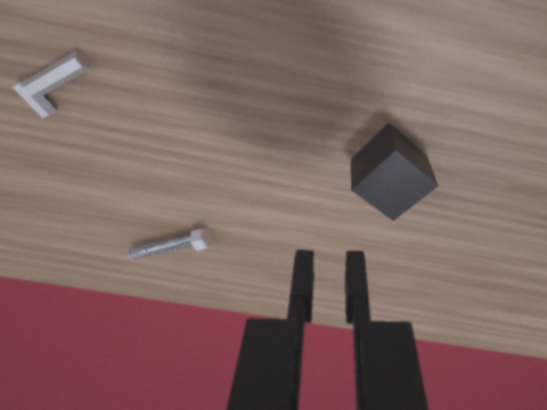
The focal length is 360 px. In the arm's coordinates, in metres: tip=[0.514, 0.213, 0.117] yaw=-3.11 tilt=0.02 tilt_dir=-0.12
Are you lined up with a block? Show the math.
Block: pixel (391, 173)
Where the gripper would land: (333, 163)
Error right in the picture: about 0.026 m
Error up in the picture: about 0.013 m (as if seen from straight overhead; perspective puts the point's pixel below the landing spot)
Picture right, in the arm's axes = (cos(yaw), sin(yaw)) = (cos(-3.11), sin(-3.11)) = (-1.000, -0.032)
Picture up, in the arm's axes = (-sin(yaw), cos(yaw)) = (0.032, -1.000)
Move = error right * picture right + error up * picture up = 0.026 * (-1.000, -0.032) + 0.013 * (0.032, -1.000) = (-0.026, -0.014) m
Goal = tip + move = (0.514, 0.213) + (-0.026, -0.014) = (0.488, 0.199) m
Distance to move = sqrt((-0.026)^2 + (-0.014)^2) = 0.030 m
Lined up (within 0.02 m)? 0.030 >= 0.02, so no
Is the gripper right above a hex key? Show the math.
Hex key: pixel (51, 81)
Where the gripper would land: (333, 163)
Error right in the picture: about -0.131 m
Error up in the picture: about 0.045 m
Picture right, in the arm's axes = (cos(yaw), sin(yaw)) = (cos(-3.11), sin(-3.11)) = (-1.000, -0.032)
Picture up, in the arm's axes = (-sin(yaw), cos(yaw)) = (0.032, -1.000)
Move = error right * picture right + error up * picture up = -0.131 * (-1.000, -0.032) + 0.045 * (0.032, -1.000) = (0.132, -0.041) m
Goal = tip + move = (0.514, 0.213) + (0.132, -0.041) = (0.646, 0.172) m
Distance to move = sqrt(0.132^2 + (-0.041)^2) = 0.138 m
Lined up (within 0.02 m)? 0.138 >= 0.02, so no
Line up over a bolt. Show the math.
Bolt: pixel (195, 239)
Where the gripper would land: (333, 163)
Error right in the picture: about -0.083 m
Error up in the picture: about -0.048 m
Picture right, in the arm's axes = (cos(yaw), sin(yaw)) = (cos(-3.11), sin(-3.11)) = (-1.000, -0.032)
Picture up, in the arm's axes = (-sin(yaw), cos(yaw)) = (0.032, -1.000)
Move = error right * picture right + error up * picture up = -0.083 * (-1.000, -0.032) + (-0.048) * (0.032, -1.000) = (0.081, 0.051) m
Goal = tip + move = (0.514, 0.213) + (0.081, 0.051) = (0.595, 0.264) m
Distance to move = sqrt(0.081^2 + 0.051^2) = 0.096 m
Already lined up (within 0.02 m)? 0.096 >= 0.02, so no
